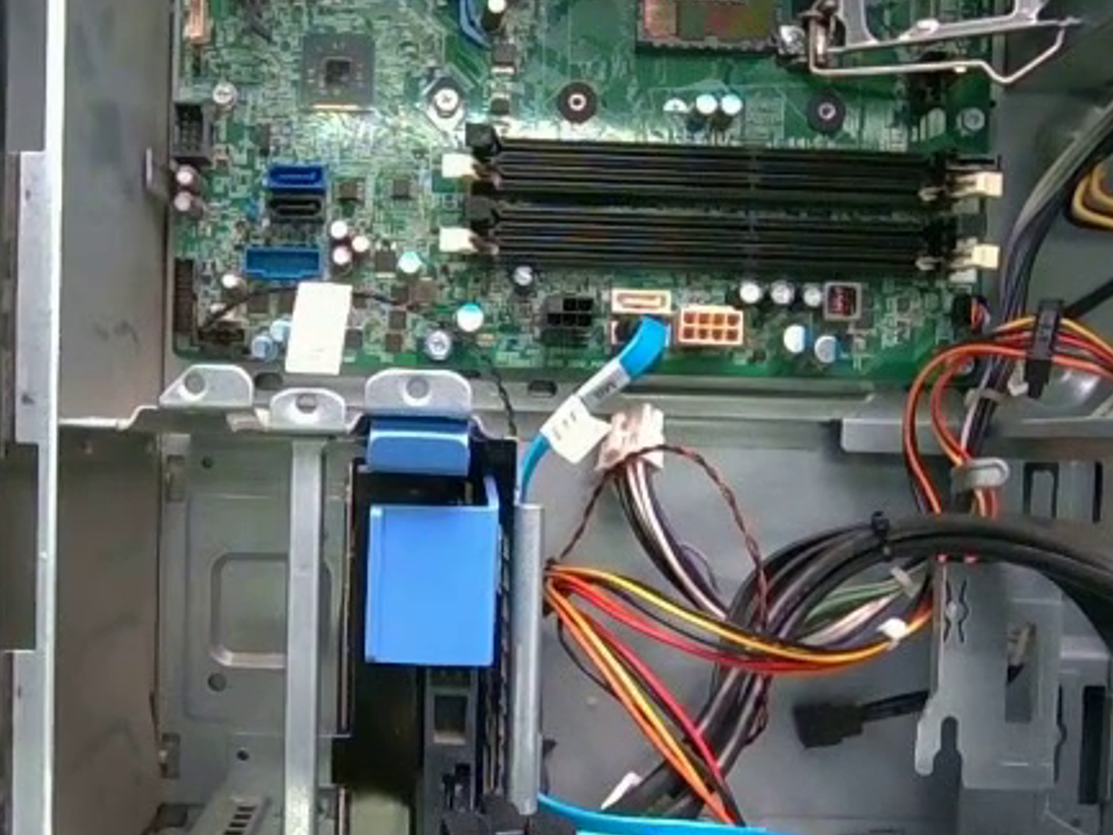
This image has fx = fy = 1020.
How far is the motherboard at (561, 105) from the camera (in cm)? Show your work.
Physical span ≈ 24.3 cm
Edge pixels: (176, 99), (988, 112)
Span in pixels = √((988 - 176)² + (112 - 99)²) = 812 px
Depth = focal length · physical span / span in pixels = 1020 · 24.3 / 812 = 30.5 cm
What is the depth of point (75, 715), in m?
0.23
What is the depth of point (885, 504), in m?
0.32
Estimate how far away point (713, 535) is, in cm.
31.9
